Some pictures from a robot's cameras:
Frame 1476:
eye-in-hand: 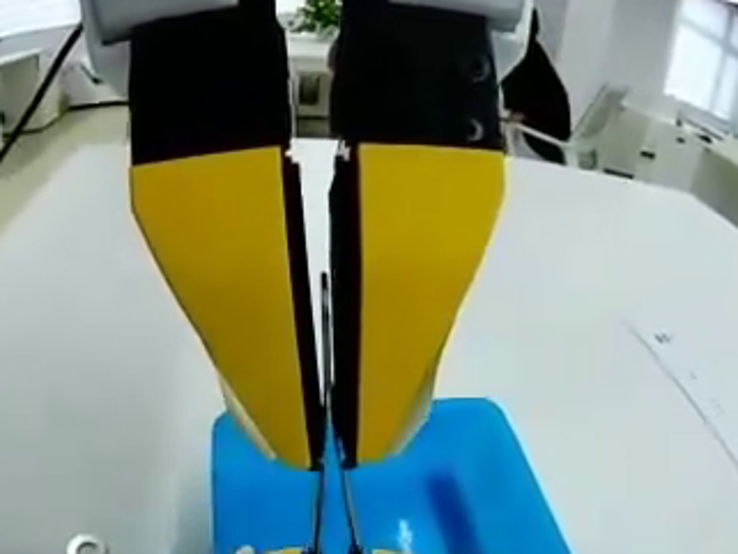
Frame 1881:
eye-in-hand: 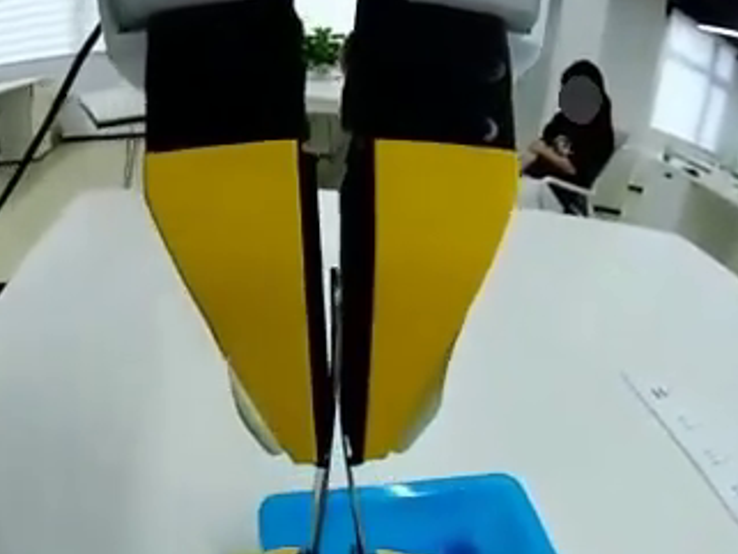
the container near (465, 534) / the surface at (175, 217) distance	22.4 centimeters
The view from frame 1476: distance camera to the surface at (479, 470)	20.0 centimeters
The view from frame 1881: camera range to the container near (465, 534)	22.0 centimeters
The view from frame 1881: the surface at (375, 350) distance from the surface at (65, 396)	29.6 centimeters
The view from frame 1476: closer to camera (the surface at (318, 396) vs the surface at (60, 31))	the surface at (318, 396)
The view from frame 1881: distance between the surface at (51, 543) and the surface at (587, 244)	76.4 centimeters
